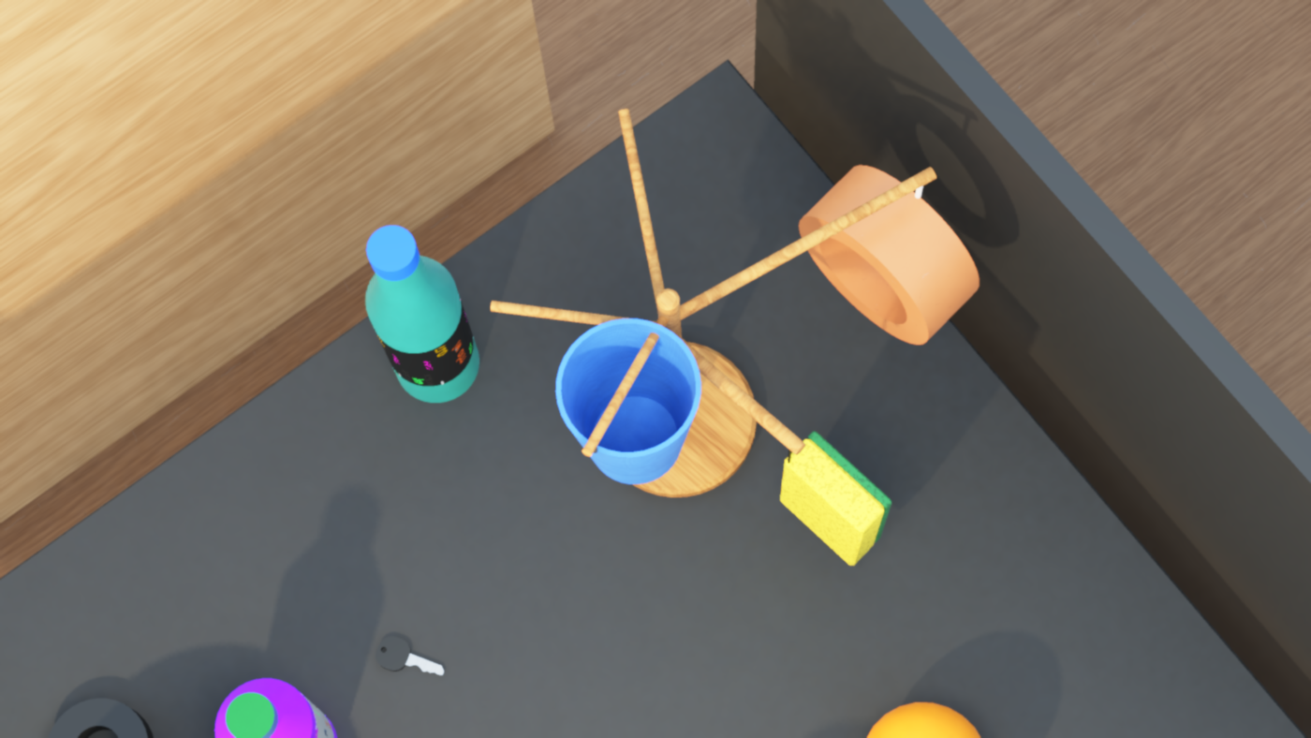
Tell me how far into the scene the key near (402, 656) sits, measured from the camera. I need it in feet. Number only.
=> 5
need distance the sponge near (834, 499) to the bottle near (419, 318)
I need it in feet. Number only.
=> 1
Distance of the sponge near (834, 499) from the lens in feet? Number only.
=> 5
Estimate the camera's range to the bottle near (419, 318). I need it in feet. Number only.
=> 5
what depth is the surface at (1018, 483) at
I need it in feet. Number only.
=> 5
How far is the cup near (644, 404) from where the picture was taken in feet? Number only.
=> 5
